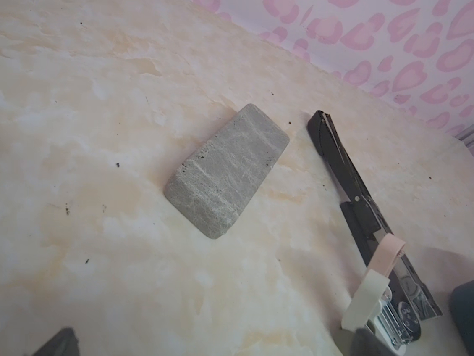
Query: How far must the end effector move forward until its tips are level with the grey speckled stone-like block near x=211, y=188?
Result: Approximately 151 millimetres.
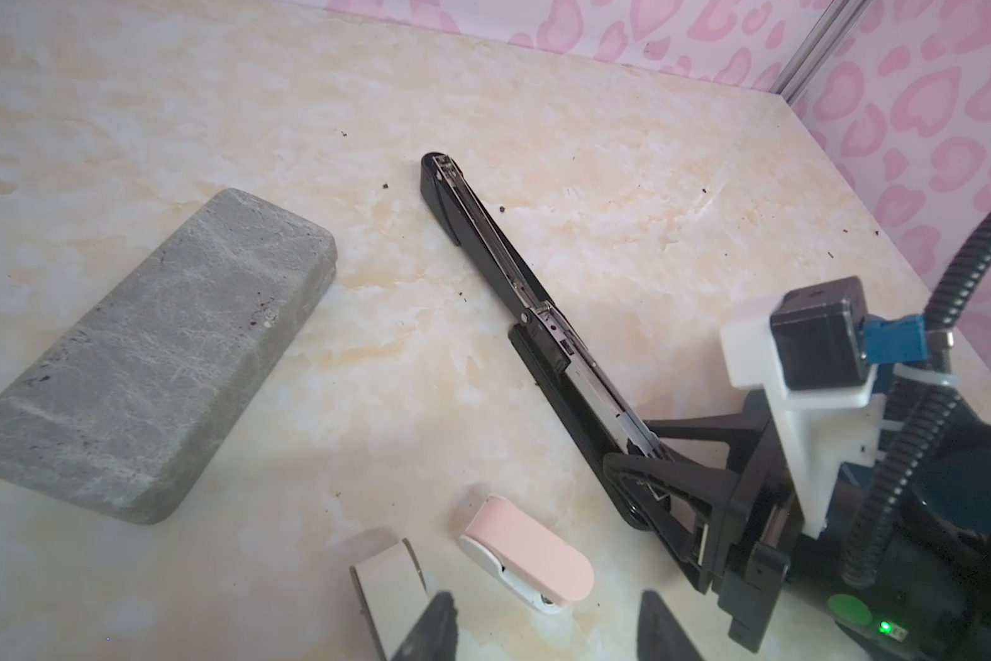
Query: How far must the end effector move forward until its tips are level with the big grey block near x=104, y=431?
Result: Approximately 83 millimetres.
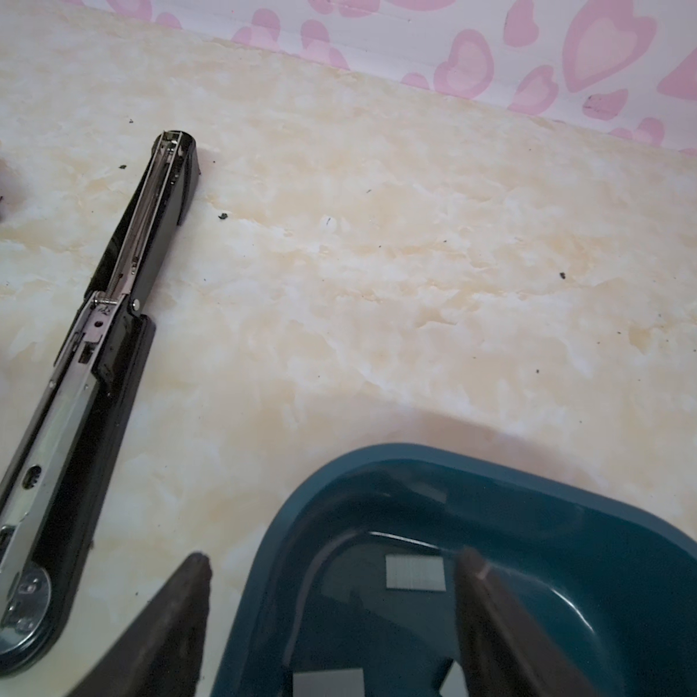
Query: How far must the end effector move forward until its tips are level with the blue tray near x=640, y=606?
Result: Approximately 28 millimetres.
